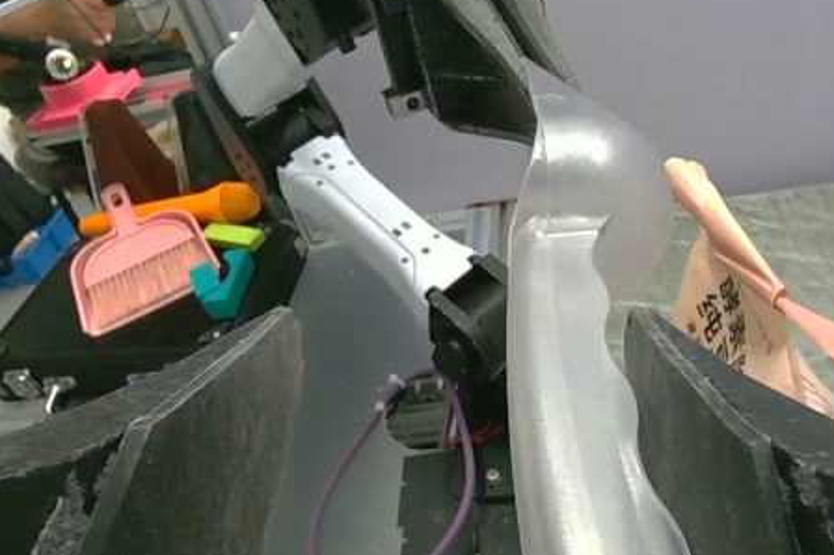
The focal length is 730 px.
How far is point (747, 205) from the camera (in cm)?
80.2
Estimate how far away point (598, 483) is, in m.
0.117
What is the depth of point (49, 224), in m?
2.419
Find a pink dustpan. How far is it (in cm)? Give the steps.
Pixel: (138, 282)
Endpoints: (71, 279), (193, 218)
Size in the image = √((193 - 71)² + (279 - 218)²) = 136 px
Real size ≈ 14.1 cm
Distance from the camera = focal length × real size / size in the image = 730 × 14.1 / 136 = 75.7 cm
